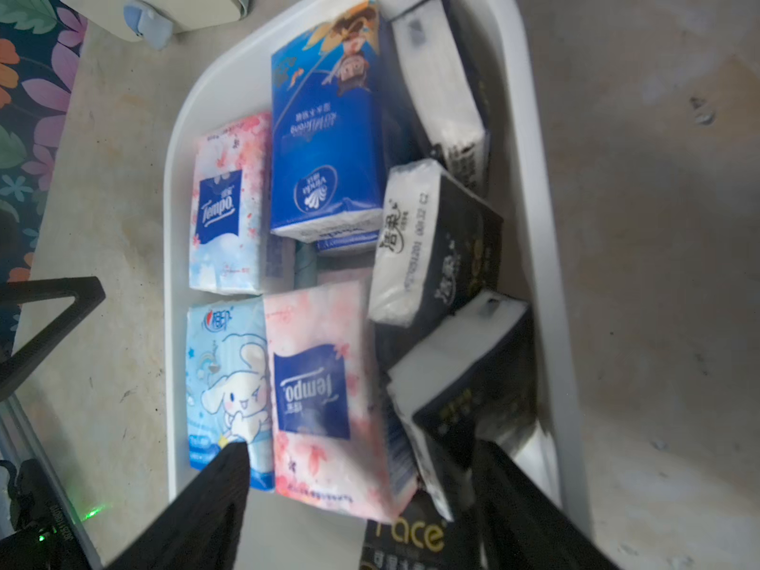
pre-approach fingertip alignment for the storage box at 177,247 - 8.2cm left, then 3.3cm up.
lateral move to align with the pink-and-white packet at 319,390 - 1.0cm left.
gripper centering move for the dark blue packet at 324,147 - 0.9cm left, then 7.6cm up.
the light blue packet at 221,385 z-depth - 13.3cm.
end effector lateral offset to the light blue packet at 221,385 - 5.3cm left.
